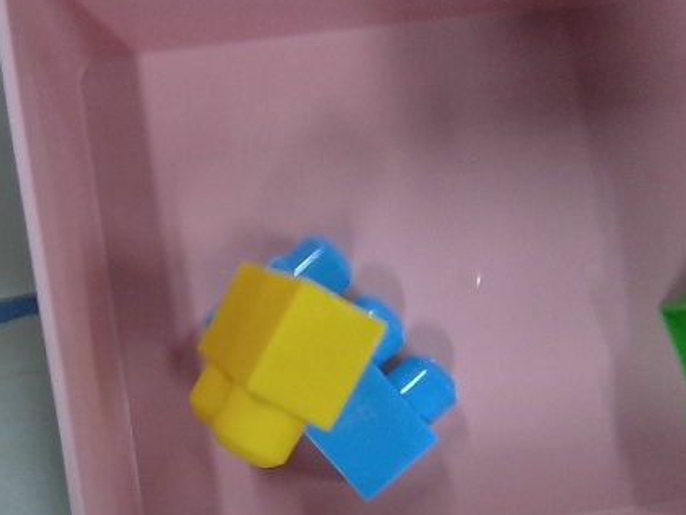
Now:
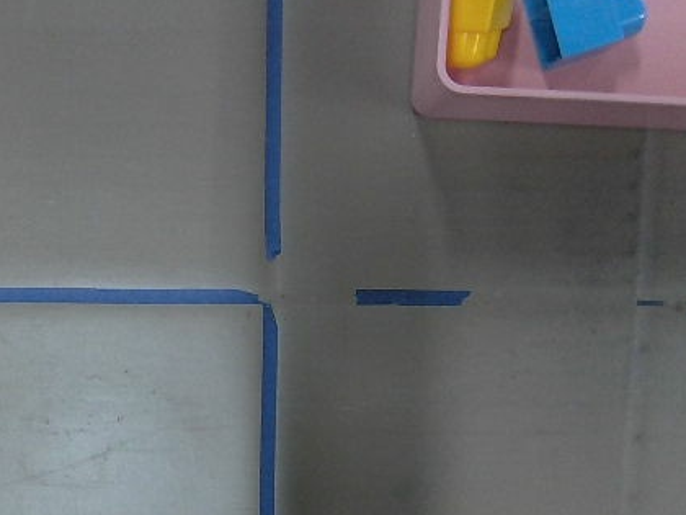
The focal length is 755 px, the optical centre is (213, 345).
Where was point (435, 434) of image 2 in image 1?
out of view
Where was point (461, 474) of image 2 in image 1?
out of view
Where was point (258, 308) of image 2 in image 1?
out of view
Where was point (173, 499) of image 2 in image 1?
out of view
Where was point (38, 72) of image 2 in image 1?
out of view
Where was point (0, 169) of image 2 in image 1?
out of view
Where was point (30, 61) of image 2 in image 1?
out of view
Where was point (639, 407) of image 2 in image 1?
out of view
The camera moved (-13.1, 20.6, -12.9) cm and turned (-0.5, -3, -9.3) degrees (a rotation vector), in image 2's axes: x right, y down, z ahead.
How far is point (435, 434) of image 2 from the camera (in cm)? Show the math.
Same point in image 1: out of view, so can't triangulate
Estimated depth ≈ 50.9 cm
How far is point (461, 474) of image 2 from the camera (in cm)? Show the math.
Same point in image 1: out of view, so can't triangulate
Estimated depth ≈ 51.1 cm
